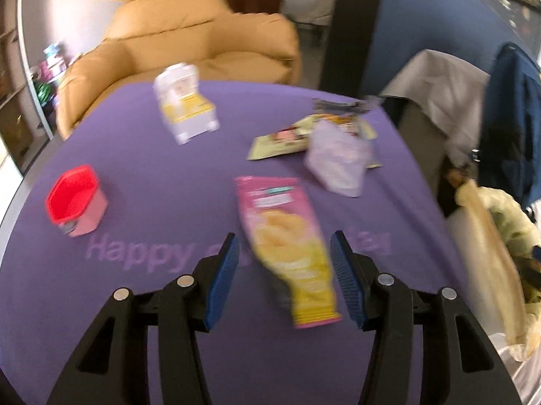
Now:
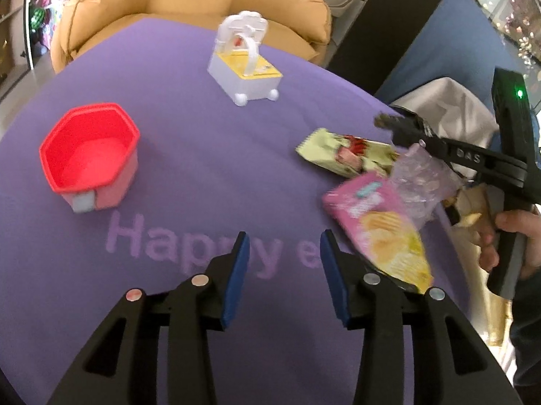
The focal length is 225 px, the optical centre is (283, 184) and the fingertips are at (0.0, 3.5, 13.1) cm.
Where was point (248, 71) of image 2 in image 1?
[179, 115]
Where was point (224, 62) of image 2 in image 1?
[164, 113]
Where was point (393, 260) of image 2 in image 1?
[293, 261]
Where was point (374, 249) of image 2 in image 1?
[269, 248]
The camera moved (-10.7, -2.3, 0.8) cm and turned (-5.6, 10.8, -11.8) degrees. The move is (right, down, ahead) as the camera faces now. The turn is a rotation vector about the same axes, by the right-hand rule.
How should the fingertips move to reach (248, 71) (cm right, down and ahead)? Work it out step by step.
Match in image 1: (179, 115)
Lens distortion: too large to triangulate
Estimated depth ~ 19.0 cm
Right of the camera ~ -3.2 cm
Down from the camera ~ -10.6 cm
From the fingertips = (right, down, depth) - fingertips = (-3.2, -10.6, 19.0) - (0.0, 3.5, 13.1) = (-3.2, -14.1, 5.9) cm
Between the fingers? no
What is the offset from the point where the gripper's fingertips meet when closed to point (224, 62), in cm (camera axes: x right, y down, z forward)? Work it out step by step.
Match in image 1: (164, 113)
Lens distortion: too large to triangulate
Estimated depth ~ 19.6 cm
Right of the camera ~ -5.8 cm
Down from the camera ~ -12.1 cm
From the fingertips = (right, down, depth) - fingertips = (-5.8, -12.1, 19.6) - (0.0, 3.5, 13.1) = (-5.8, -15.6, 6.5) cm
Between the fingers? no
